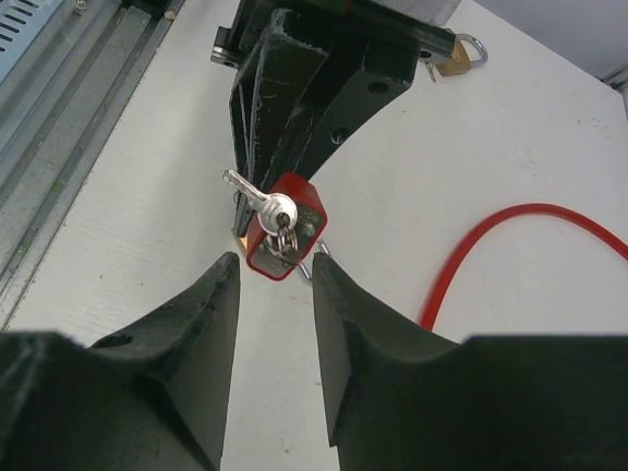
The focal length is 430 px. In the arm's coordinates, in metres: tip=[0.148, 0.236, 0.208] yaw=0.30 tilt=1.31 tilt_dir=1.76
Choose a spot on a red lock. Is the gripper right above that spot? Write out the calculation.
Red lock: at (312, 220)
Spot straight below the gripper: (265, 270)
Gap right in the picture ~ 0.011 m
Gap up in the picture ~ 0.014 m
Picture right, in the arm's axes = (cos(yaw), sin(yaw)) = (cos(0.30), sin(0.30)) = (0.955, 0.296)
Picture up, in the arm's axes = (-sin(yaw), cos(yaw)) = (-0.296, 0.955)
Move = gap right * picture right + gap up * picture up = 0.011 * (0.955, 0.296) + 0.014 * (-0.296, 0.955) = (0.006, 0.017) m
Goal = tip + move = (0.148, 0.236) + (0.006, 0.017) = (0.154, 0.253) m
Distance to move = sqrt(0.006**2 + 0.017**2) = 0.018 m
Lined up (within 0.02 m)? 0.018 < 0.02, so yes
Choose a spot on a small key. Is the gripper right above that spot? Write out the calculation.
Small key: at (277, 212)
Spot straight below the gripper: (265, 270)
Gap right in the picture ~ -0.004 m
Gap up in the picture ~ 0.016 m
Picture right, in the arm's axes = (cos(yaw), sin(yaw)) = (cos(0.30), sin(0.30)) = (0.955, 0.296)
Picture up, in the arm's axes = (-sin(yaw), cos(yaw)) = (-0.296, 0.955)
Move = gap right * picture right + gap up * picture up = -0.004 * (0.955, 0.296) + 0.016 * (-0.296, 0.955) = (-0.009, 0.014) m
Goal = tip + move = (0.148, 0.236) + (-0.009, 0.014) = (0.139, 0.250) m
Distance to move = sqrt((-0.009)**2 + 0.014**2) = 0.017 m
Lined up (within 0.02 m)? 0.017 < 0.02, so yes
